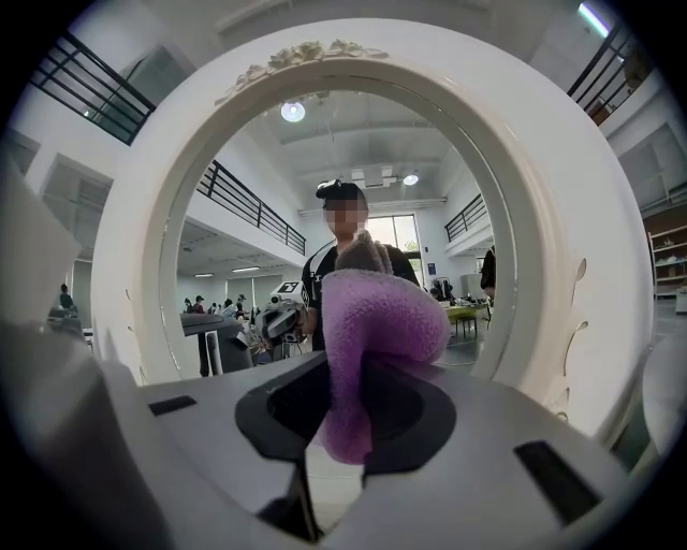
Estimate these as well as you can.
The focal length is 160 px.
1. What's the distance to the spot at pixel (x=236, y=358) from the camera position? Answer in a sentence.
Looking through the camera, the spot at pixel (x=236, y=358) is about 0.76 m away.
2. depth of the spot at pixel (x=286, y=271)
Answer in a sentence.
The estimated depth of the spot at pixel (x=286, y=271) from the camera is 5.76 m.
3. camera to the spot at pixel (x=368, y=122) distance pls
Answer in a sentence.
Along the camera's viewing axis, the spot at pixel (x=368, y=122) is 3.43 m out.
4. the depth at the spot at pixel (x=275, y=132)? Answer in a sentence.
The spot at pixel (x=275, y=132) has a depth from the camera of 3.41 m.
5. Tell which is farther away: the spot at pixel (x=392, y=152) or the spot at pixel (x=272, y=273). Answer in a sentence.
Of the spot at pixel (x=392, y=152) and the spot at pixel (x=272, y=273), the one sitting further away is the spot at pixel (x=272, y=273).
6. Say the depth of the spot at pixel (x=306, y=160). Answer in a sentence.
The z-distance from the camera to the spot at pixel (x=306, y=160) is 4.53 m.
